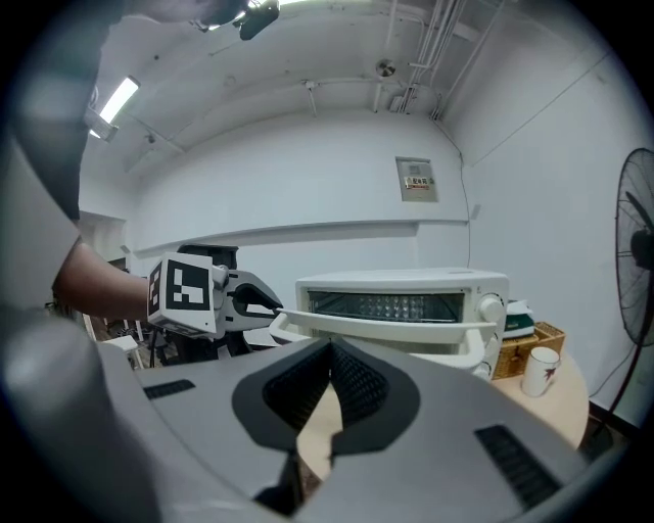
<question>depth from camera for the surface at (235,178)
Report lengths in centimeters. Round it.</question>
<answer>161 centimeters</answer>
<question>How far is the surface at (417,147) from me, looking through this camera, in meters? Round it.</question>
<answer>1.44 meters</answer>
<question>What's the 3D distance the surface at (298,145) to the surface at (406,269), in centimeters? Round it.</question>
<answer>188 centimeters</answer>
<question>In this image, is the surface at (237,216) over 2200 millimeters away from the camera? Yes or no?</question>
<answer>no</answer>
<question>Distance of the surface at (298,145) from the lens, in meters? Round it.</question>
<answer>1.55 meters</answer>
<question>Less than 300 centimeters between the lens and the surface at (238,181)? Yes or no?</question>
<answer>yes</answer>
